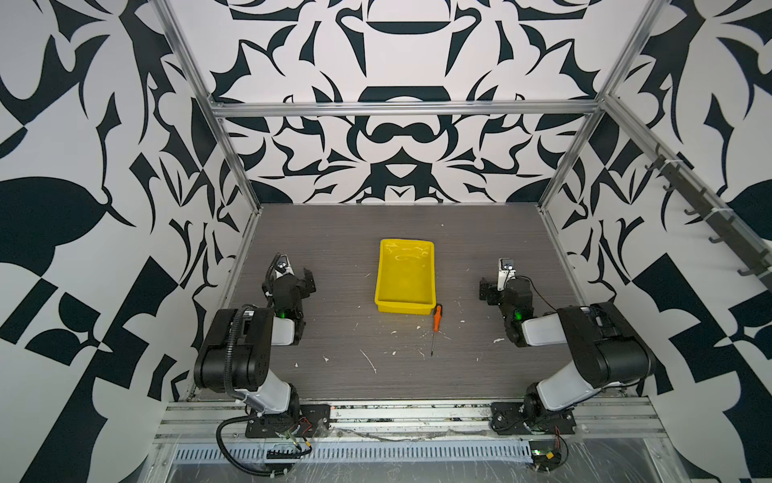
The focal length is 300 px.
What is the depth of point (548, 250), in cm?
113.0
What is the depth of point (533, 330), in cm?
67.0
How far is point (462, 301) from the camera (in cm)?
96.6
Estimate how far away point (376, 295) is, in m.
0.895
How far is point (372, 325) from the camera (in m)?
0.916
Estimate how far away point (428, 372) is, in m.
0.832
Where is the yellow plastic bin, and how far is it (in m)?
(405, 282), 1.018 m
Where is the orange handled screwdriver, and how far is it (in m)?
(438, 308), 0.927 m
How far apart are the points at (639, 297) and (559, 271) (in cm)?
28.0
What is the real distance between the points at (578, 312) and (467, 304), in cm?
46.0
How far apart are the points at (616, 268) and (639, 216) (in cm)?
16.8
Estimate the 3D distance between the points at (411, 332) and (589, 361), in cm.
49.7
